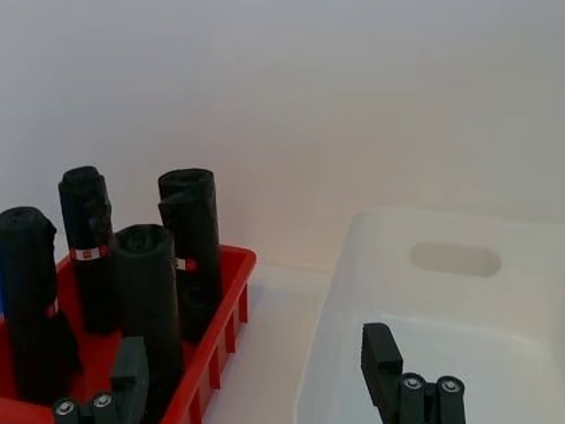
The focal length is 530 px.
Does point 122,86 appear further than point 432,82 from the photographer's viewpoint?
Yes

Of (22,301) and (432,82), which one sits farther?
(432,82)

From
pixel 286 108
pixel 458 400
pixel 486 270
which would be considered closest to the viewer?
pixel 458 400

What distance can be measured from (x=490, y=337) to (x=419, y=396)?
1.292 ft

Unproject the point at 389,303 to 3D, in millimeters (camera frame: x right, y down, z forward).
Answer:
(102, 88, 524)

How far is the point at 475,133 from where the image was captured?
20.03 inches

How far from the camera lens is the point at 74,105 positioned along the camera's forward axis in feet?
1.938

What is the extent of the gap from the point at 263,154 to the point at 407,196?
155 millimetres

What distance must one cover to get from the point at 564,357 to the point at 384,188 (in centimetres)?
21.5

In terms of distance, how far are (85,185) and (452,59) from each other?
345 millimetres

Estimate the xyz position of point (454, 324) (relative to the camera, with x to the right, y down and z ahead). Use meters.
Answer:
(0.161, 0.105, 0.516)

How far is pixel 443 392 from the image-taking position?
14.7cm

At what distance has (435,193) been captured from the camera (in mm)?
544

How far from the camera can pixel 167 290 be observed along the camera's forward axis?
33.8 cm

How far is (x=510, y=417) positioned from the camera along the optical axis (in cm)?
41.8

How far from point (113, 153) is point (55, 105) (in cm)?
8.8

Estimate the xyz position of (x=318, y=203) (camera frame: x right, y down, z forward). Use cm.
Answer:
(3.8, -1.0, 58.0)

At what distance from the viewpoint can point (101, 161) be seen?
2.026ft

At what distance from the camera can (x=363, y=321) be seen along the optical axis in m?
0.517

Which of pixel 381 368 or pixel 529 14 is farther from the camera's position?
pixel 529 14

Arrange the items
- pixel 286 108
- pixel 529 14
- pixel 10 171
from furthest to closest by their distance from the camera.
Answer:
pixel 10 171
pixel 286 108
pixel 529 14

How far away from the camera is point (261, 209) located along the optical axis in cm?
60.0

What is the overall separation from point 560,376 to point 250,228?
32.9cm
